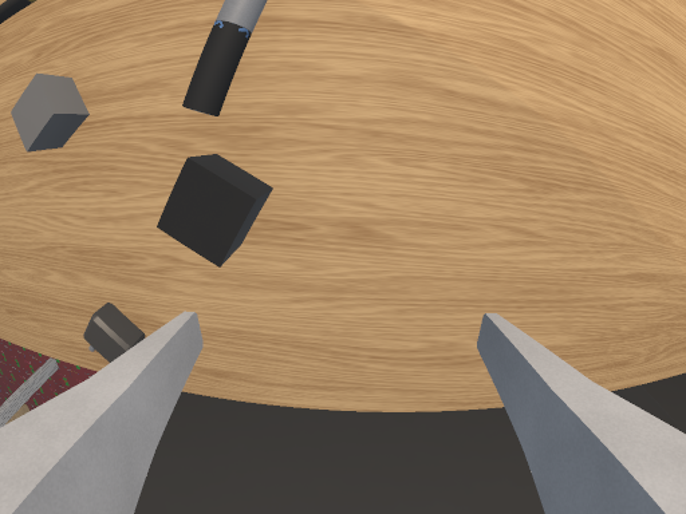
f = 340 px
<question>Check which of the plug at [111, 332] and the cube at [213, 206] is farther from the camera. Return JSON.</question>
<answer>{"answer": "plug"}</answer>
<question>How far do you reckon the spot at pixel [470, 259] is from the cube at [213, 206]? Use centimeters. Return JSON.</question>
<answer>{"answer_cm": 12.7}</answer>
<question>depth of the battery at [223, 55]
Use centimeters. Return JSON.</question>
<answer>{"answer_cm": 11.9}</answer>
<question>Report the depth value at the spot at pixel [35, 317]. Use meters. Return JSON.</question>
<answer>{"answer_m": 0.183}</answer>
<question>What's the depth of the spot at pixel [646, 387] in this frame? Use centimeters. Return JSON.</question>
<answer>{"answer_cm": 62.5}</answer>
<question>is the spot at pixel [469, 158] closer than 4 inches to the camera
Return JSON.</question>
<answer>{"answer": false}</answer>
